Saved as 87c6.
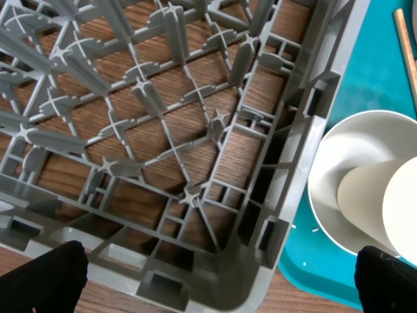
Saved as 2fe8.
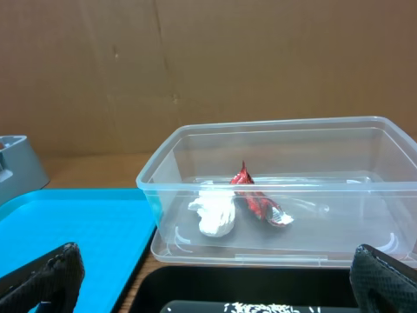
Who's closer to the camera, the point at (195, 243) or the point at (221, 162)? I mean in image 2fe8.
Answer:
the point at (195, 243)
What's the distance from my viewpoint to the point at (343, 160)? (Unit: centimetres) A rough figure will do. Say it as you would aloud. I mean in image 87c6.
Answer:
twenty-six centimetres
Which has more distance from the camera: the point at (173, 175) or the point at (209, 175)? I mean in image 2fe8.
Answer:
the point at (209, 175)
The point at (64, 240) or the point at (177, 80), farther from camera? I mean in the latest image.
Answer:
the point at (177, 80)
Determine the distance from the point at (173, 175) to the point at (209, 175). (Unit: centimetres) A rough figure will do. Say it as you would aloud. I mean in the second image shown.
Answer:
nine centimetres
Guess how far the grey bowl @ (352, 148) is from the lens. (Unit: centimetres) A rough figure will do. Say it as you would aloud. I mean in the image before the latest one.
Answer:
twenty-six centimetres
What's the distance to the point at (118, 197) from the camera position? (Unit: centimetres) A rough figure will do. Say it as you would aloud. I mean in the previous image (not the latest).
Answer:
twenty-six centimetres
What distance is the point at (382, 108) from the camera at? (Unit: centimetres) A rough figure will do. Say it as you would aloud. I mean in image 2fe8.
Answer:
fifty-five centimetres
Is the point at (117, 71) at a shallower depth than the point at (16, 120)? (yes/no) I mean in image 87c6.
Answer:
no
